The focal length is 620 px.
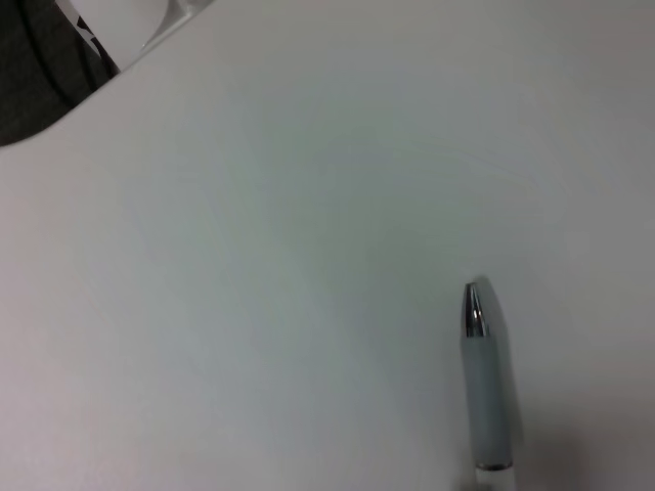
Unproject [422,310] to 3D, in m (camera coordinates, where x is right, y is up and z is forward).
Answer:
(0.028, -0.020, 0.197)

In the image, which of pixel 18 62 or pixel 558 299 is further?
pixel 18 62

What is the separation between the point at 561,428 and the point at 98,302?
15.3 cm

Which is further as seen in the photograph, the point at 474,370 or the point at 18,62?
the point at 18,62

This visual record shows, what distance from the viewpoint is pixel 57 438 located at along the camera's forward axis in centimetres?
20.4

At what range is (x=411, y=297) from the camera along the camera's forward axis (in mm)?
198

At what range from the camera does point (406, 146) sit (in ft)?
0.651

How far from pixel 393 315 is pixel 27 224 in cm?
12.4

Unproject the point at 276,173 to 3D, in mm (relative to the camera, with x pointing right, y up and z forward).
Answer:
(-19, 24, 201)

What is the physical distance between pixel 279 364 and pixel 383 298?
0.130 feet

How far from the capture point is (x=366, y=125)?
0.199 metres

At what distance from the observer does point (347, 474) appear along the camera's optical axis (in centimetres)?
19.8

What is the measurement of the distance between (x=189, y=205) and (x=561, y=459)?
0.467ft

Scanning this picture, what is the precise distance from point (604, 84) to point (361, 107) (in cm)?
7.6

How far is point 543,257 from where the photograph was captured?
0.641 feet

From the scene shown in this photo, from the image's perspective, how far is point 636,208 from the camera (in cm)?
19.4

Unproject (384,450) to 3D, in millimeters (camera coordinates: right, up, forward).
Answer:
(16, -65, 198)

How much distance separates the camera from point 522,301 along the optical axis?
0.642 feet

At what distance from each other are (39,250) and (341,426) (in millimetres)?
114

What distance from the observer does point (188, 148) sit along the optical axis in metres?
0.203
